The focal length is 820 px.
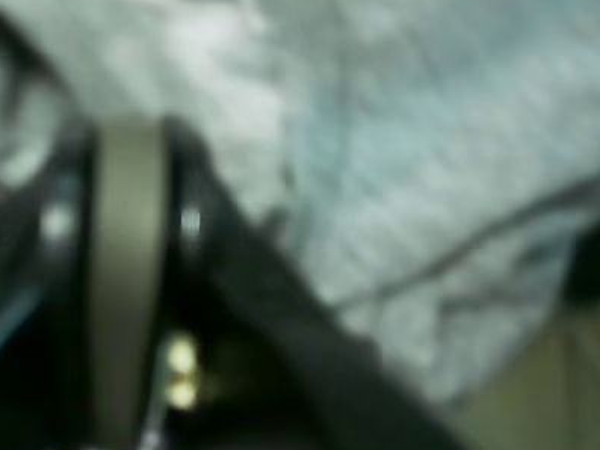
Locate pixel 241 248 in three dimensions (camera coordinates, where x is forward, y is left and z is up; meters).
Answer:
(0.094, 0.007, -0.003)

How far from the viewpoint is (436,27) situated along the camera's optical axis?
0.229 meters

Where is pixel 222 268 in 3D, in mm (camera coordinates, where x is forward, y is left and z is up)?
(90, 9, -5)

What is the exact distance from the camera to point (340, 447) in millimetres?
69

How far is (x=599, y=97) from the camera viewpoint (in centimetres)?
25.0

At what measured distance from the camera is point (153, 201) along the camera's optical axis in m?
0.095

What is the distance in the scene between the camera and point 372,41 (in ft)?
0.722

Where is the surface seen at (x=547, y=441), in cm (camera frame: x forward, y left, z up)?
(132.6, -35.1, -32.0)

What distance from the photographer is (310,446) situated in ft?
0.241

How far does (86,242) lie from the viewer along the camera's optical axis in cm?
9.4

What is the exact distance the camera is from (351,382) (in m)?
0.076

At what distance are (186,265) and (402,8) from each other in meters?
0.149

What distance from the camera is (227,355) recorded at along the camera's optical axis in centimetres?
8.8
